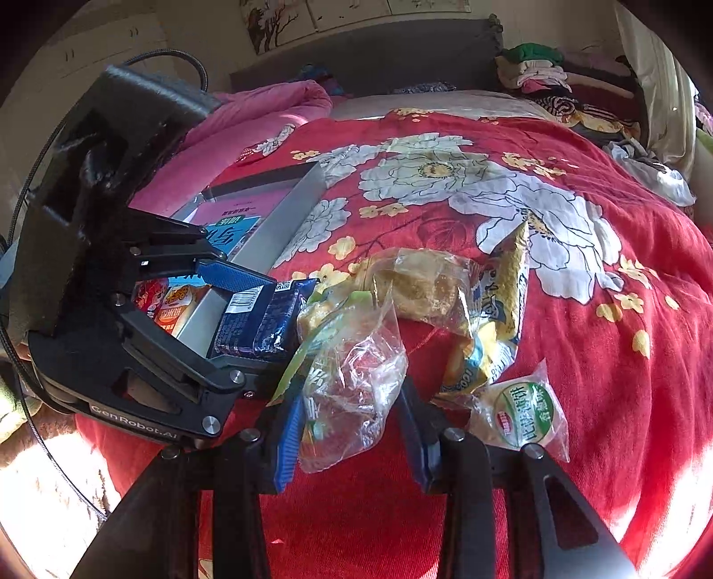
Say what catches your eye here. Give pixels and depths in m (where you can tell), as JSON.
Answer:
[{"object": "orange packet", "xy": [178, 307], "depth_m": 0.172}, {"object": "round green-labelled packet", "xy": [522, 414], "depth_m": 0.079}, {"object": "crinkled clear packet", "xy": [352, 392]}]

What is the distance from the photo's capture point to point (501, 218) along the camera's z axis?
166 millimetres

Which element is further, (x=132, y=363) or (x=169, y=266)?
(x=169, y=266)

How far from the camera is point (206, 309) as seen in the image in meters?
0.16

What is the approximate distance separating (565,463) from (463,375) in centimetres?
6.1

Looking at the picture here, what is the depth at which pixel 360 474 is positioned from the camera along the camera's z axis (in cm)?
10.1

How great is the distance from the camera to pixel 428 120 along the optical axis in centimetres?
44.0

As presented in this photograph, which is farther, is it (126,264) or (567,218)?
(567,218)

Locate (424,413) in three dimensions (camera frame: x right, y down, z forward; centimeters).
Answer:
(2.4, 3.5, 8.8)

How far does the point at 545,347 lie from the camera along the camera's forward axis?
112 mm

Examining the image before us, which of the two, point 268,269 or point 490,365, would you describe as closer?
point 490,365

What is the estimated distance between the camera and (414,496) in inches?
3.46

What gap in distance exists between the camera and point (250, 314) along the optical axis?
0.15 m

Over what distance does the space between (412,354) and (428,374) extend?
0.01 metres

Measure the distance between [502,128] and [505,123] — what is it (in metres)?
0.07

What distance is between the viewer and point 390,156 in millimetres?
315

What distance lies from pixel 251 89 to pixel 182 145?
174.9 cm

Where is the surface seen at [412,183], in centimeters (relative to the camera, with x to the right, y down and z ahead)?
(5.9, -12.8, 24.8)
